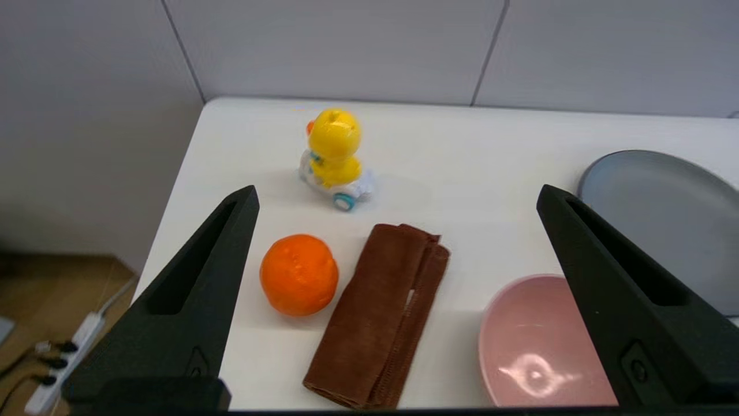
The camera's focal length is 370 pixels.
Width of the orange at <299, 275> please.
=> About 6.9cm across.
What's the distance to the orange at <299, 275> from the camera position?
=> It's roughly 32.8cm from the lens.
